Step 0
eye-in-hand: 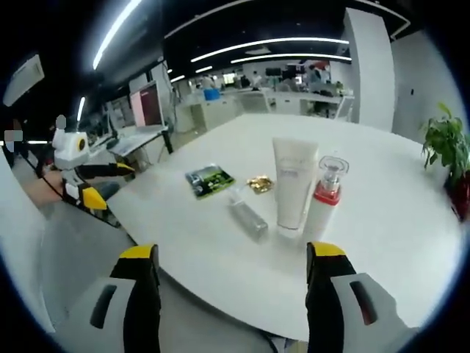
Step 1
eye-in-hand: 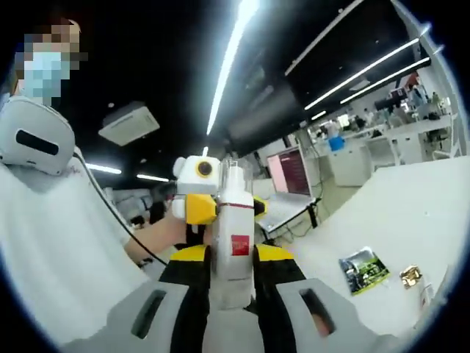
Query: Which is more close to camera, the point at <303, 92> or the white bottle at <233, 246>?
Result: white bottle at <233, 246>
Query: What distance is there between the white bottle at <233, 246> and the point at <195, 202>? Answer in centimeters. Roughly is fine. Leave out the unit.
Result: 4
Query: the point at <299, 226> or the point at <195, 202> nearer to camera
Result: point at <195, 202>
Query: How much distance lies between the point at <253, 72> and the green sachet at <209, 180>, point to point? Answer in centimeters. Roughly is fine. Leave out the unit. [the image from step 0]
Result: 582
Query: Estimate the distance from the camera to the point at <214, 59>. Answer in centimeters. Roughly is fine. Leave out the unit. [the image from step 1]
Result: 184
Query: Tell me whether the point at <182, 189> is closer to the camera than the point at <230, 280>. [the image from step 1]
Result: no
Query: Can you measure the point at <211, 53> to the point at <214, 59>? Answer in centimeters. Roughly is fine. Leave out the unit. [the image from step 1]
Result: 13
